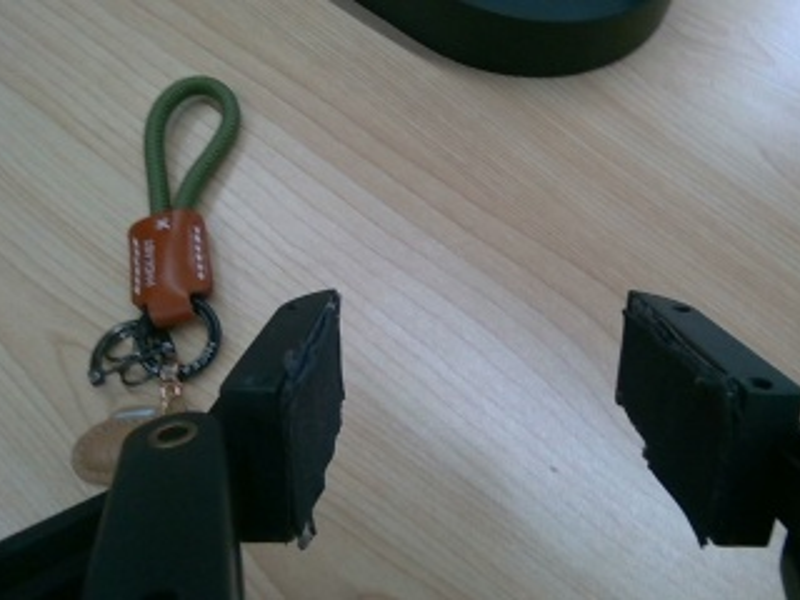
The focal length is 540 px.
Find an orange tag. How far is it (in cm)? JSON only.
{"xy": [171, 276], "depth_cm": 17.6}
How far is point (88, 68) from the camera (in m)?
0.220
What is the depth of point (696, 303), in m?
0.198
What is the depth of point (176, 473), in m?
0.061
